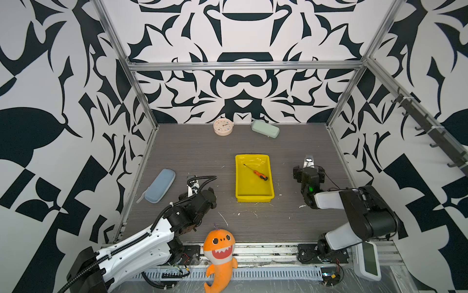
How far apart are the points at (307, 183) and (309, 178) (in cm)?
3.1
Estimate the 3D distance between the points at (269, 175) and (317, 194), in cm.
27.1
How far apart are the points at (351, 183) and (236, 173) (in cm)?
62.5
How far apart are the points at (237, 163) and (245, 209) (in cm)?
22.5
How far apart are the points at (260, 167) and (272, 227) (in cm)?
31.4
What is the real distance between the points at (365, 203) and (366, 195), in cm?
2.3
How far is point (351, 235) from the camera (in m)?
0.530
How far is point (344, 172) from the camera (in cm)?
100.8
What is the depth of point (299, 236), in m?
0.802
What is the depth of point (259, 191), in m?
0.939
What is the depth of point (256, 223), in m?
0.840
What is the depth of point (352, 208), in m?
0.484
